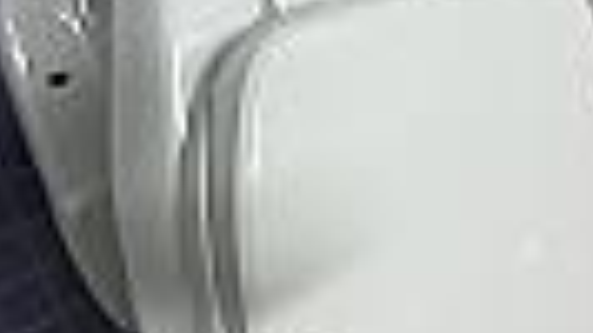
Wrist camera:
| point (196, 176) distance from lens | 27 centimetres |
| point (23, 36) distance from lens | 59 centimetres |
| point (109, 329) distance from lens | 67 centimetres |
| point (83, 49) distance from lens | 62 centimetres |
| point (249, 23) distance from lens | 29 centimetres |
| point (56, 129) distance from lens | 61 centimetres |
